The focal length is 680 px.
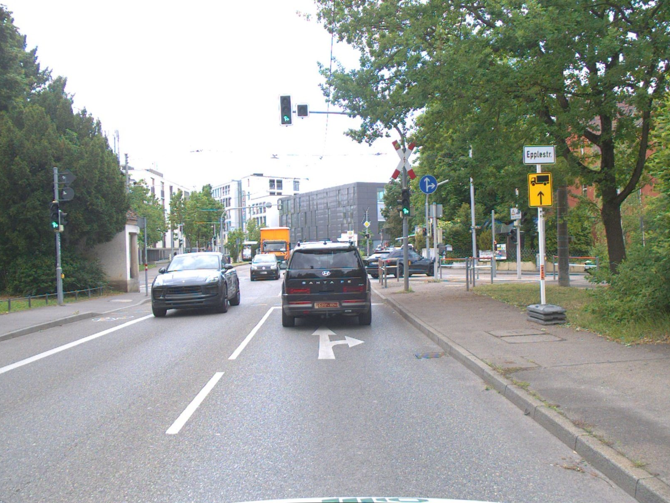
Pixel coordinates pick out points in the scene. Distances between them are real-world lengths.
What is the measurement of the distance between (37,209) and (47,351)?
1431 centimetres

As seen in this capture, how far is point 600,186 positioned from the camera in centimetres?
1694

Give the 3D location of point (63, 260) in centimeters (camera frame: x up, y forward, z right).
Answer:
(-32, 2616, -1048)

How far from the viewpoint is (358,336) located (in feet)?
40.9

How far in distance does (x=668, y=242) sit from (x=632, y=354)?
1.74m

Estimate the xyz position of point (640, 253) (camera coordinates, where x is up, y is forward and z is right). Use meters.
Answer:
(-0.03, 10.19, 4.61)

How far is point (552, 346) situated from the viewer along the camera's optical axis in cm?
949

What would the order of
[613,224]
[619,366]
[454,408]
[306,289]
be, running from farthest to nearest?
1. [613,224]
2. [306,289]
3. [619,366]
4. [454,408]

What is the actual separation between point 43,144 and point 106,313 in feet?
30.2

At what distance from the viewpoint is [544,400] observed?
6.45m

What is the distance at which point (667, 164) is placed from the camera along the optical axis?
8.82 m

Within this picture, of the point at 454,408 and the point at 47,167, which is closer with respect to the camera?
the point at 454,408

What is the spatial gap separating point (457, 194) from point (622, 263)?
46902 millimetres

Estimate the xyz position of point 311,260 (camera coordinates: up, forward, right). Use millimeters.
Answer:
(-190, 15124, -518)

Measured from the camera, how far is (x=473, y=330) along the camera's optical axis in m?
11.7

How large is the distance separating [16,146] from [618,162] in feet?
64.6

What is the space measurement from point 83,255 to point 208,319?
13707 millimetres

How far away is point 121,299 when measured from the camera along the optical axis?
84.0 feet

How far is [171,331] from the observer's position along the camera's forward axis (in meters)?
14.1

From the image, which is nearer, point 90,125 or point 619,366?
point 619,366

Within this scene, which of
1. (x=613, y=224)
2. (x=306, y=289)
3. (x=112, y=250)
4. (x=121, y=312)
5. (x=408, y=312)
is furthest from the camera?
(x=112, y=250)

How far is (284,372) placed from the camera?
883cm

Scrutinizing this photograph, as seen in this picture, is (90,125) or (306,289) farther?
(90,125)
